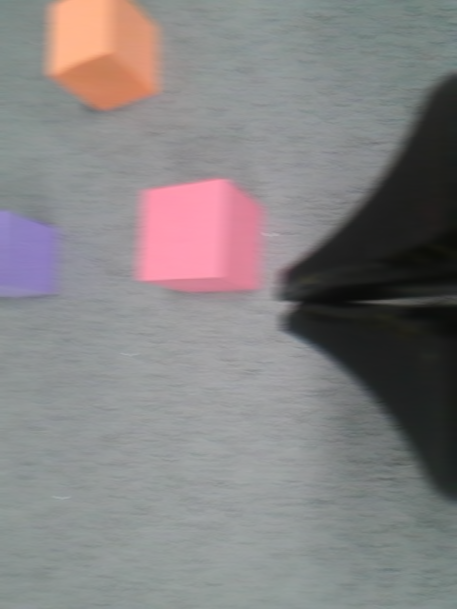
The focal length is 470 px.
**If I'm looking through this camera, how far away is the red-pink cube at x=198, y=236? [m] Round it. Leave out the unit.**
0.28

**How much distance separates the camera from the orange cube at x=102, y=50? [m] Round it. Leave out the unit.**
0.34

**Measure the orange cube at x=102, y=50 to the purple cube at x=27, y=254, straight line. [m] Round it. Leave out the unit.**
0.17

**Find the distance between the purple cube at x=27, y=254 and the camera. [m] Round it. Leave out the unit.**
0.40

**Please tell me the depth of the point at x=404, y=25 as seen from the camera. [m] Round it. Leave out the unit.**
0.29

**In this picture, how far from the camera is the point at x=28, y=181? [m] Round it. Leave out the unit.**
0.45

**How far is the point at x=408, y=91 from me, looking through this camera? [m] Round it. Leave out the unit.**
0.29

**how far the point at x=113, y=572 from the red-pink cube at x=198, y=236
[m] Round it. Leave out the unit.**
0.26

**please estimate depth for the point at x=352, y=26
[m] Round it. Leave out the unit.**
0.31

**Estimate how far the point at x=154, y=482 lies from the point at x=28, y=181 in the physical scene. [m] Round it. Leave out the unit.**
0.30

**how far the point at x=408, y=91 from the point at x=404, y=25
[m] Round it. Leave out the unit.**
0.05

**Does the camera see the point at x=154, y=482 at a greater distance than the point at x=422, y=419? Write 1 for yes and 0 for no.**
1

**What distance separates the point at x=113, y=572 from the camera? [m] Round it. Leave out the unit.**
0.35

